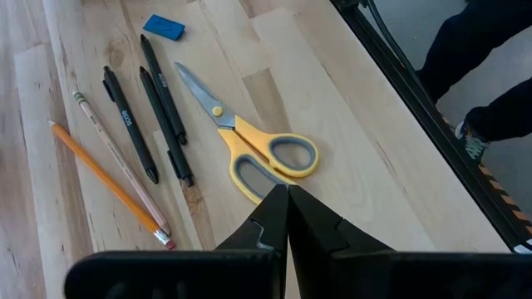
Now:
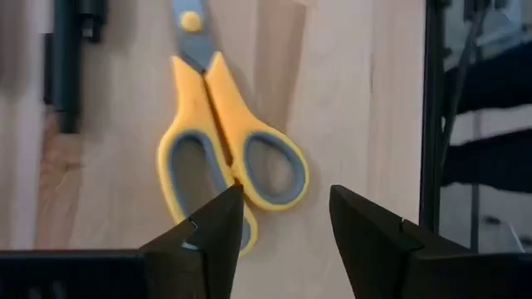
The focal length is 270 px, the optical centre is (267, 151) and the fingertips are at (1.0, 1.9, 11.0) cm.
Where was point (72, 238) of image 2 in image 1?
[214, 236]
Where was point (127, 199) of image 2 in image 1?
[228, 204]
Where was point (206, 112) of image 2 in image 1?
[243, 144]
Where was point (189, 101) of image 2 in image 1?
[233, 144]
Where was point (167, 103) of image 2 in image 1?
[224, 150]
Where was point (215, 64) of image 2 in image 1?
[236, 121]
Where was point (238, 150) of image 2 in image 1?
[268, 153]
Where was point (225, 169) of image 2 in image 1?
[266, 166]
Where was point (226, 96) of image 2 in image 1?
[249, 132]
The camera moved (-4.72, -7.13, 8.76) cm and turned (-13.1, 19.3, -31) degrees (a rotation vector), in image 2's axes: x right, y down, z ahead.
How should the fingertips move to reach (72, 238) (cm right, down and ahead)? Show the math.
Match in image 1: (214, 236)
Lens distortion: small
Without the rotation = (214, 236) rotated by (13.1, -19.3, 31) degrees = (91, 112)
Parallax in y = 112 − 238 = -126 px
Pixels from centre = 112 − 151 = -39 px
Depth = (focal length × move down − pixels from centre × move ahead) / parallax = (270 × (-7.13) − (-39) × 8.76) / (-126) = (-1925.1 − (-341.64)) / (-126) = -1583.46 / (-126) = 12.6 cm
Right of the camera = (x − centre x) × depth / focal length = (72 − 267) × 12.6 / 270 = -9.1 cm
Down from the camera = (y − centre y) × depth / focal length = (238 − 151) × 12.6 / 270 = 4.1 cm
Offset = (right, down, depth) − fingertips = (-9.1, 4.1, 12.6) − (1.0, 1.9, 11.0) = (-10.1, 2.2, 1.6) cm
Between the fingers? no
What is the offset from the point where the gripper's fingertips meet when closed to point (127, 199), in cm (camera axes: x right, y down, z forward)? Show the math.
Match in image 1: (228, 204)
Lens distortion: small
Without the rotation = (228, 204) rotated by (13.1, -19.3, 31) degrees = (123, 90)
Parallax in y = 90 − 199 = -109 px
Pixels from centre = 90 − 151 = -61 px
Depth = (focal length × move down − pixels from centre × move ahead) / parallax = (270 × (-7.13) − (-61) × 8.76) / (-109) = (-1925.1 − (-534.36)) / (-109) = -1390.74 / (-109) = 12.8 cm
Right of the camera = (x − centre x) × depth / focal length = (127 − 267) × 12.8 / 270 = -6.6 cm
Down from the camera = (y − centre y) × depth / focal length = (199 − 151) × 12.8 / 270 = 2.3 cm
Offset = (right, down, depth) − fingertips = (-6.6, 2.3, 12.8) − (1.0, 1.9, 11.0) = (-7.6, 0.4, 1.8) cm
Between the fingers? no
